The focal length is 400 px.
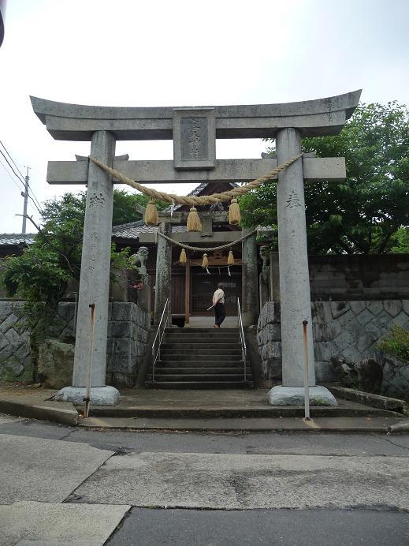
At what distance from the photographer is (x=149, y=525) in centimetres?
252

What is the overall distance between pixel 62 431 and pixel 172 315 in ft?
39.4

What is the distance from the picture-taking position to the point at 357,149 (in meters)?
9.42

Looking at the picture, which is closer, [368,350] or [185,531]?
[185,531]

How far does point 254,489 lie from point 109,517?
112 centimetres

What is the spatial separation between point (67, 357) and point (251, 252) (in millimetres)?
8470

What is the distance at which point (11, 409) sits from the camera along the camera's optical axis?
617cm

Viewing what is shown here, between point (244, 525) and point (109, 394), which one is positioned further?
point (109, 394)

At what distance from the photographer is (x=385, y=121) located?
9.68 metres

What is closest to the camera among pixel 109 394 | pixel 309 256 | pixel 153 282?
pixel 109 394

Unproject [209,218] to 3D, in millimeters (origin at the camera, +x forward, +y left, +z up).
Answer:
(14719, -172, 1992)

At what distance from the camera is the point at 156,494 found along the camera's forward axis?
9.86 feet

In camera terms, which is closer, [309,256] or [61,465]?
[61,465]

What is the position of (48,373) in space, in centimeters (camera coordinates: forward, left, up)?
(787, 303, -195)

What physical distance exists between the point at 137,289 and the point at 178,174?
382cm

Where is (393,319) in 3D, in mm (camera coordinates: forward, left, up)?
(9203, -4300, -1066)

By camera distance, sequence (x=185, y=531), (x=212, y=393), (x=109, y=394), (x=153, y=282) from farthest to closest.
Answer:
(x=153, y=282), (x=212, y=393), (x=109, y=394), (x=185, y=531)

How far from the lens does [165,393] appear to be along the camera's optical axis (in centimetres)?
810

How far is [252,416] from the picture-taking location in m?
6.14

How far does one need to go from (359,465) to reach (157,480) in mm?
1909

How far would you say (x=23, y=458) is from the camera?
12.7 ft

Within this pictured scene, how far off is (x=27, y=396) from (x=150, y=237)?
8.46 metres

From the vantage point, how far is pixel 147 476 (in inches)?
134
